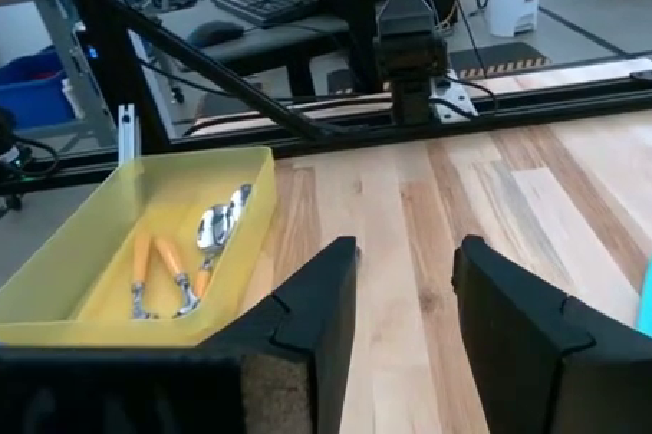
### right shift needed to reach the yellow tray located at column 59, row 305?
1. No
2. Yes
1.

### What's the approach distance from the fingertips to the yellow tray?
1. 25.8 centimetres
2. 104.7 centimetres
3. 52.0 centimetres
1.

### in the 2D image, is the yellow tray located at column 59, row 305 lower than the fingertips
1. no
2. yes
2.

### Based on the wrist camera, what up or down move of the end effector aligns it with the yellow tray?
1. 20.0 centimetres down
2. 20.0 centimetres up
1.

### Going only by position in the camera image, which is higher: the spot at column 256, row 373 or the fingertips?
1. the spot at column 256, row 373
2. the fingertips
2.

